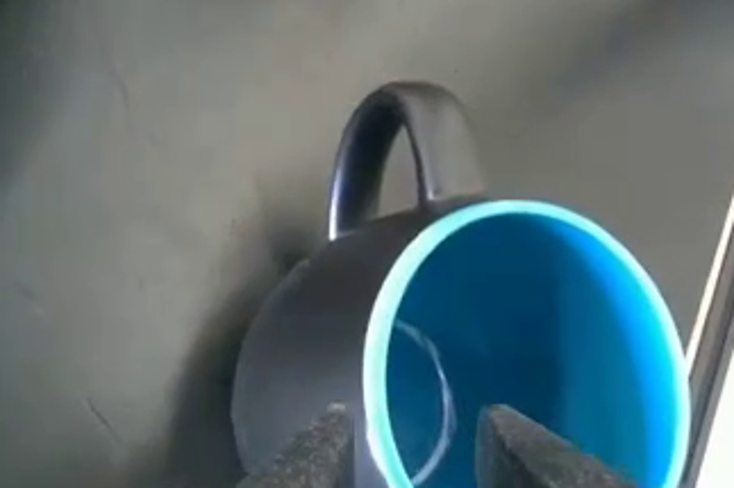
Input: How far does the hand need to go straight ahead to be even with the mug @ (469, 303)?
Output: 11.7 centimeters
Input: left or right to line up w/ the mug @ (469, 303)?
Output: right
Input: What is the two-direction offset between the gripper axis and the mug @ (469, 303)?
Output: 2.5 centimeters to the right, 2.1 centimeters down
